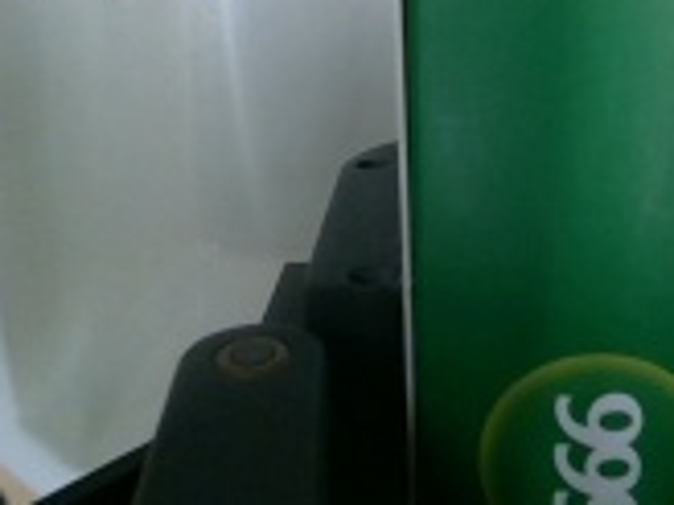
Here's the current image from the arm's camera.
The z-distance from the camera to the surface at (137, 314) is 29.0 cm.
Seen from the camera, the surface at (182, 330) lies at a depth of 29.2 cm.
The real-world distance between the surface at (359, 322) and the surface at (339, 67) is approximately 19.4 cm.
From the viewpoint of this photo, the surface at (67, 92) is 27.2 cm away.
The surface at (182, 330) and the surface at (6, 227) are 6.0 cm apart.
